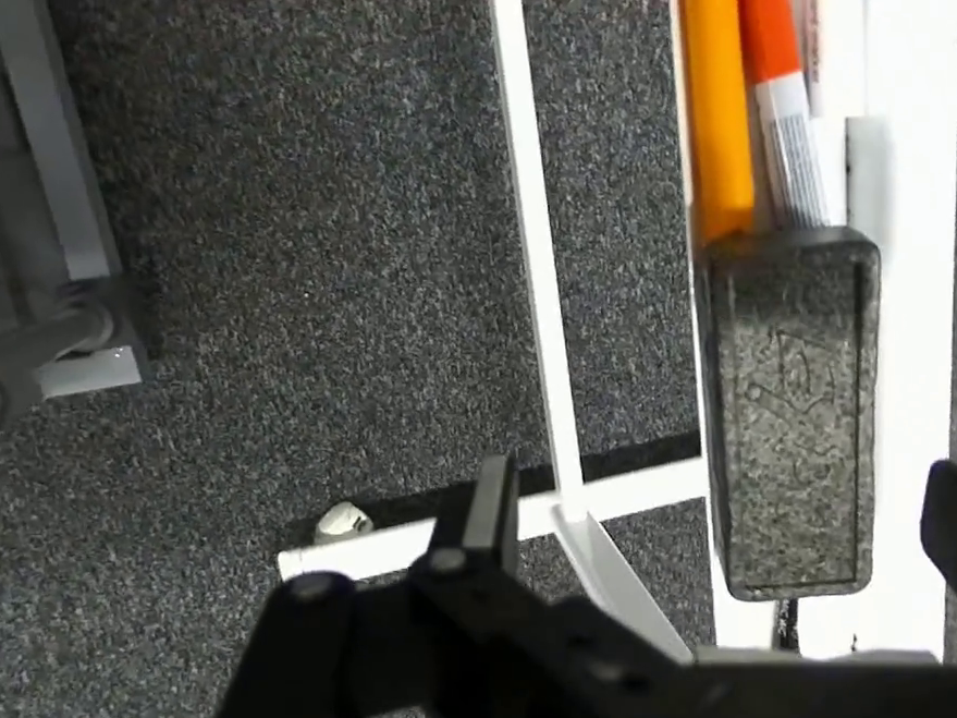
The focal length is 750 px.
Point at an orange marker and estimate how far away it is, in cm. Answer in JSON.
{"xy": [718, 109], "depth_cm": 23.6}
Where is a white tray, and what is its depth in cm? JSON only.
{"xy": [913, 382], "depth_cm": 27.4}
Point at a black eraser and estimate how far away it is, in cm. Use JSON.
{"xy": [795, 421], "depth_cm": 23.7}
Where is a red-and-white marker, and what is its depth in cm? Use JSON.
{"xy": [789, 131], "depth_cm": 24.9}
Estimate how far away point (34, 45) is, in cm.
75.7
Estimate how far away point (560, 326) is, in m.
0.900
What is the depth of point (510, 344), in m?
1.051
